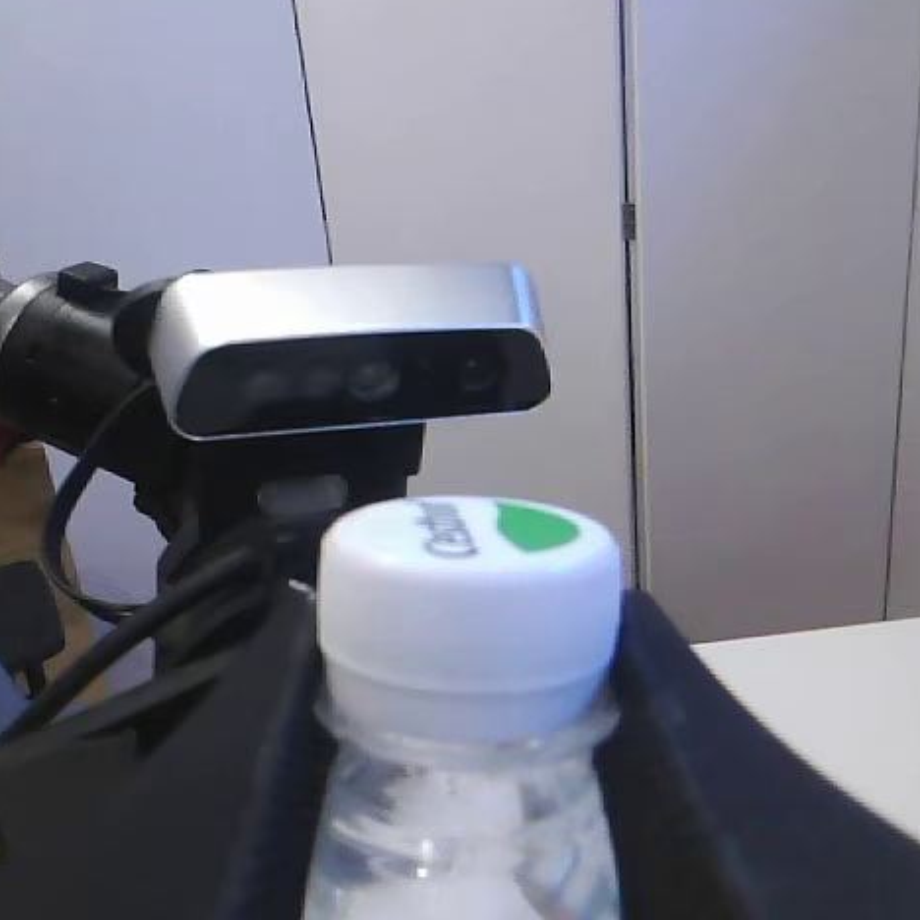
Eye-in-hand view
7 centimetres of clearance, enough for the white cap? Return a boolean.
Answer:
true
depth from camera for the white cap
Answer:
about 8.7 centimetres
